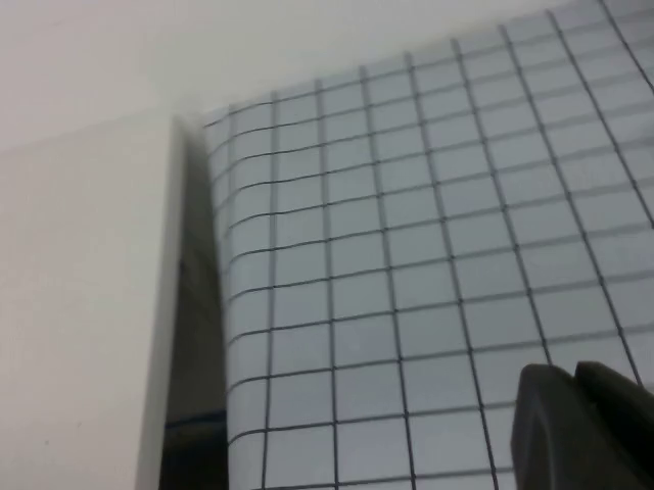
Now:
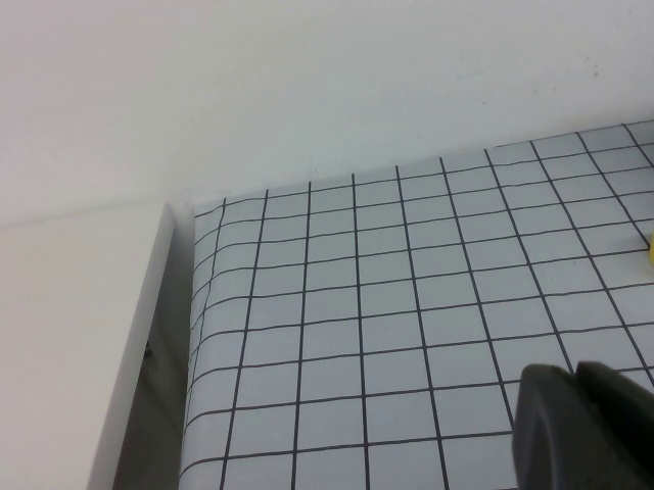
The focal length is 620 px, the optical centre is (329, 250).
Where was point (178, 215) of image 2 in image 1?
[187, 126]
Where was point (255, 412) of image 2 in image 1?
[291, 331]
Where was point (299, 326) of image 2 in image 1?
[324, 242]
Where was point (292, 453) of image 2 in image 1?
[331, 371]
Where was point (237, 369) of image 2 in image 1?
[268, 289]
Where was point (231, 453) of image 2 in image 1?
[273, 372]
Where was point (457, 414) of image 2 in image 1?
[486, 324]
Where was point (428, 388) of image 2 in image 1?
[458, 302]
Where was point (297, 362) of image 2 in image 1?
[326, 280]
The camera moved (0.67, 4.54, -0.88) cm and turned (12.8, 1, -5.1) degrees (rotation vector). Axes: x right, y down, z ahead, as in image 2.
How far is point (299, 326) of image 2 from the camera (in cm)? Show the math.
Match in image 1: (324, 242)
Lens distortion: small
Corrected for the turn = (324, 242) rotated by (-12.8, -1, 5.1) degrees = (307, 381)
Parallax in y = 381 − 326 = 55 px
Pixels from centre = 381 − 250 = 131 px
Depth = (focal length × move down − pixels from centre × move ahead) ÷ parallax = (620 × 4.54 − 131 × (-0.88)) ÷ 55 = (2814.8 − (-115.28)) ÷ 55 = 2930.08 ÷ 55 = 53.3 cm
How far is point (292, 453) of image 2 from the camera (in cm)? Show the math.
Match in image 1: (331, 371)
Lens distortion: small
Corrected for the turn = (331, 371) rotated by (-12.8, -1, 5.1) degrees = (302, 523)
Parallax in y = 523 − 453 = 70 px
Pixels from centre = 523 − 250 = 273 px
Depth = (focal length × move down − pixels from centre × move ahead) ÷ parallax = (620 × 4.54 − 273 × (-0.88)) ÷ 70 = (2814.8 − (-240.24)) ÷ 70 = 3055.04 ÷ 70 = 43.6 cm
